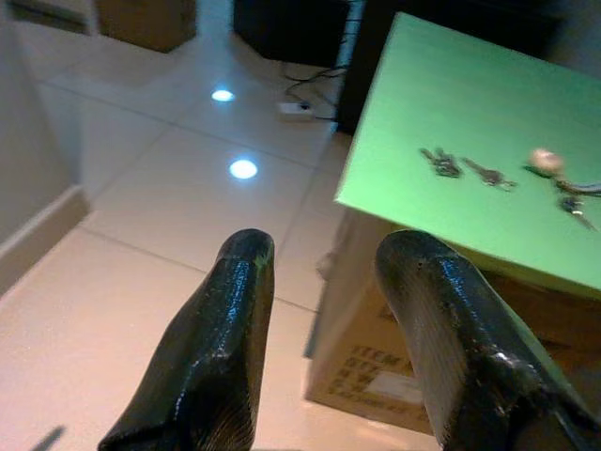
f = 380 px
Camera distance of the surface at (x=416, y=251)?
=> That's 8 cm.
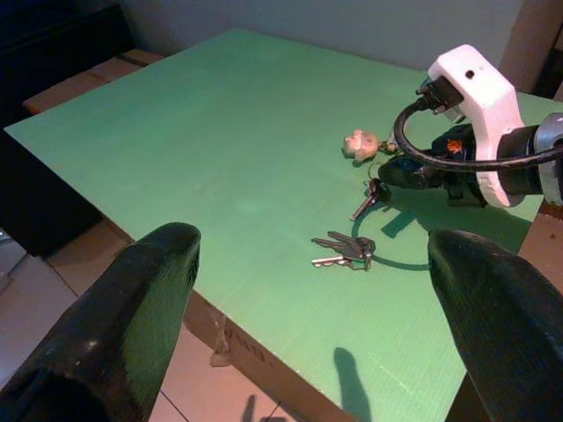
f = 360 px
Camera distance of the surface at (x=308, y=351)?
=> That's 25 cm.
